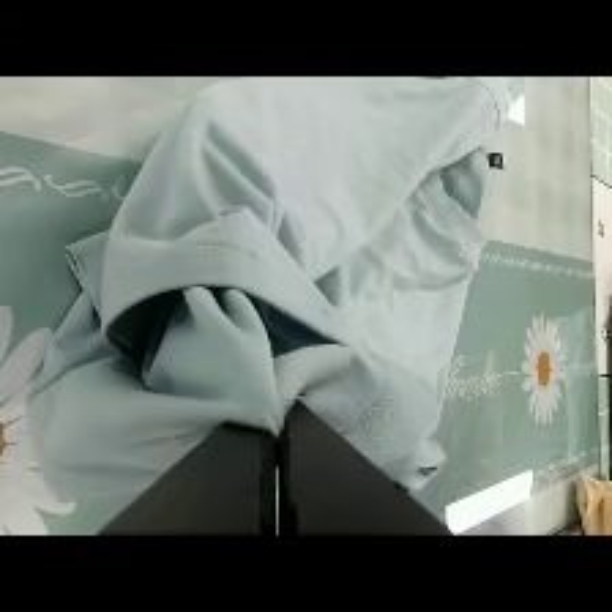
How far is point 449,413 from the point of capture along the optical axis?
55.7cm

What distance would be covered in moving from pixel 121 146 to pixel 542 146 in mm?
552

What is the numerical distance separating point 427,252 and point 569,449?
379mm

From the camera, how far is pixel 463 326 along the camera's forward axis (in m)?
0.578

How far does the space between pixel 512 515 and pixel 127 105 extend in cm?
52.3

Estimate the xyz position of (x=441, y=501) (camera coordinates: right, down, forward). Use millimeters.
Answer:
(128, 152, 540)

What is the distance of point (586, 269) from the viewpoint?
81.5 cm

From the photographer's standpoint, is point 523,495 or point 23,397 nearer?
point 23,397

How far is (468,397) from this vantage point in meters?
0.583

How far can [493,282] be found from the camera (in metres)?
0.627

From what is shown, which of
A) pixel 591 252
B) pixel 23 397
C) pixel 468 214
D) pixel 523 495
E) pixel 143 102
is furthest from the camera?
pixel 591 252

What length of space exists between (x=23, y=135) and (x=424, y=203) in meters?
0.324

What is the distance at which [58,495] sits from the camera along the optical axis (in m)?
0.294

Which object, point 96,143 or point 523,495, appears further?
point 523,495

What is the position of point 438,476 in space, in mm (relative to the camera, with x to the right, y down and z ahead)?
(125, 131, 537)

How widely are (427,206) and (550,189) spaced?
290mm

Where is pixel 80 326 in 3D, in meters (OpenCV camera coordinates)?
(-0.094, 0.005, 0.301)

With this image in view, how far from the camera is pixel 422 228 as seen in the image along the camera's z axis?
1.700 ft

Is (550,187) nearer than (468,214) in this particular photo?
No

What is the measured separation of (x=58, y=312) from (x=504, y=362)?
1.530 feet

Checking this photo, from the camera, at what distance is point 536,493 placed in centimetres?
68.4

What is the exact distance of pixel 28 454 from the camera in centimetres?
28.5

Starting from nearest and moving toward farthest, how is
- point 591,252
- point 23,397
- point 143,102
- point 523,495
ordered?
point 23,397 < point 143,102 < point 523,495 < point 591,252
